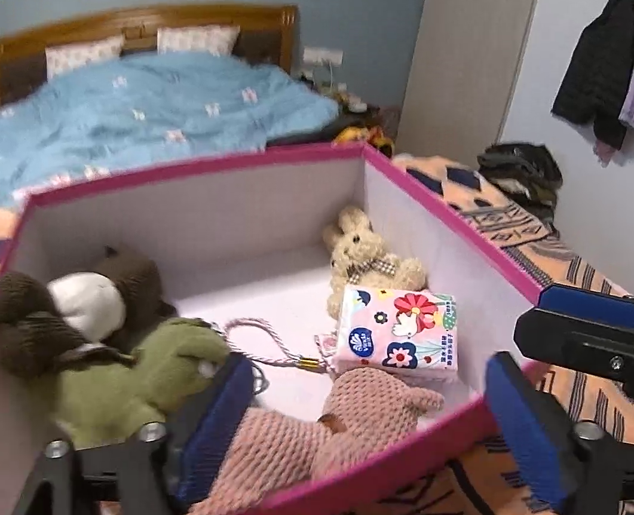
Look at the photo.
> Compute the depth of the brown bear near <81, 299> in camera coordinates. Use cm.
18.3 cm.
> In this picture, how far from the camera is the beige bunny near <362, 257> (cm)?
29.6 cm.
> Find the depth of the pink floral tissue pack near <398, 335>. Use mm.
210 mm.
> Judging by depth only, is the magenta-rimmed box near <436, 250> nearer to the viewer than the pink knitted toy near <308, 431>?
Nope.
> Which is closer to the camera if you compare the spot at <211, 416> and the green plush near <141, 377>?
The spot at <211, 416>.
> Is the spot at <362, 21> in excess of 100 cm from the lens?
Yep.
